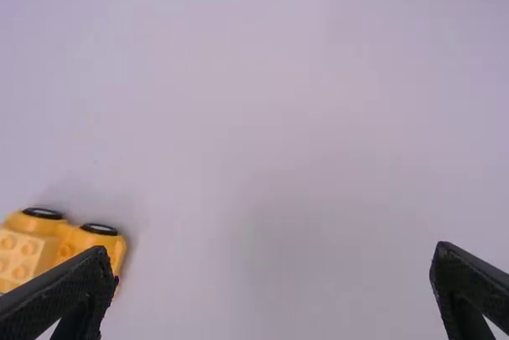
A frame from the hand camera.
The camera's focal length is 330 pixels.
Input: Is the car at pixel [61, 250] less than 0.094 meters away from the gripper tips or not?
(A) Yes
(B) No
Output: (B) No
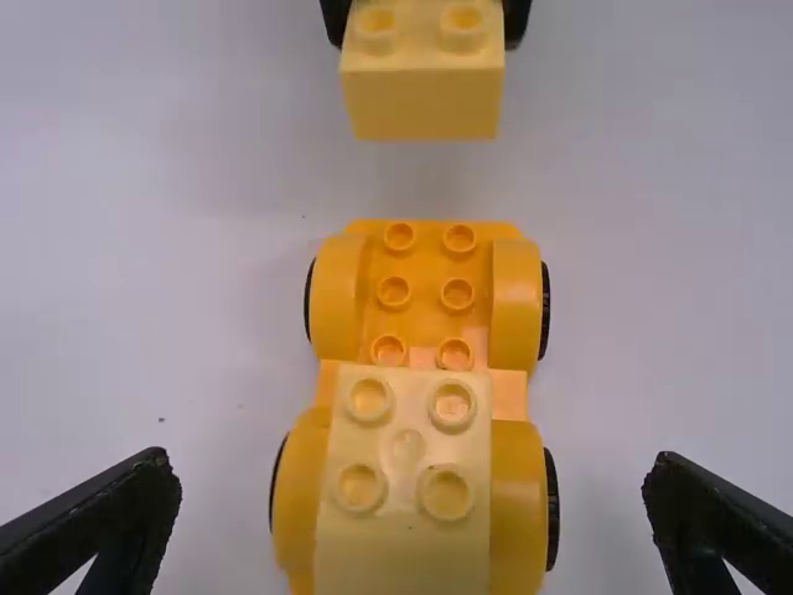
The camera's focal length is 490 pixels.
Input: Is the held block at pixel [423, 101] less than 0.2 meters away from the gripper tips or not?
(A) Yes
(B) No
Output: (A) Yes
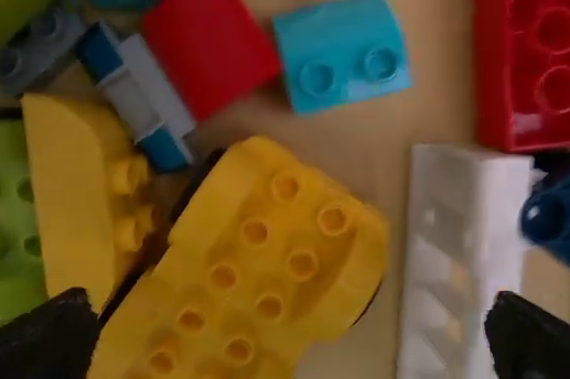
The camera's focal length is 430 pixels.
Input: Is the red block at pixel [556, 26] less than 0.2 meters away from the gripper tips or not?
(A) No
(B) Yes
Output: (B) Yes
